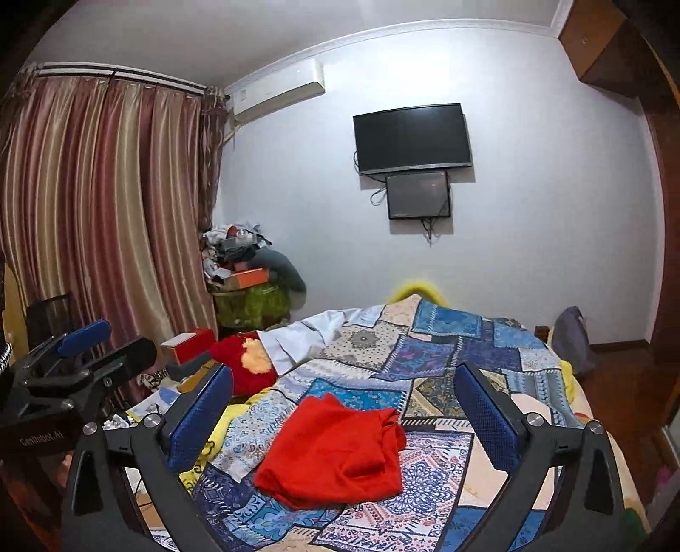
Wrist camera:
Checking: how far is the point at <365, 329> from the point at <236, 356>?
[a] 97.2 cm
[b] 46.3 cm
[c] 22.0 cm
b
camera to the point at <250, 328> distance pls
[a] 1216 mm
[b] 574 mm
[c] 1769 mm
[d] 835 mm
c
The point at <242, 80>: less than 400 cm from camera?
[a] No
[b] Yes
b
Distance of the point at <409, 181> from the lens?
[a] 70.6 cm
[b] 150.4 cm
b
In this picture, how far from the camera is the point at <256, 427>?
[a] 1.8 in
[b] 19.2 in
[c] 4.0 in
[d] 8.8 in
b
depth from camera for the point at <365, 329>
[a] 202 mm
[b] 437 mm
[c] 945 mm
c
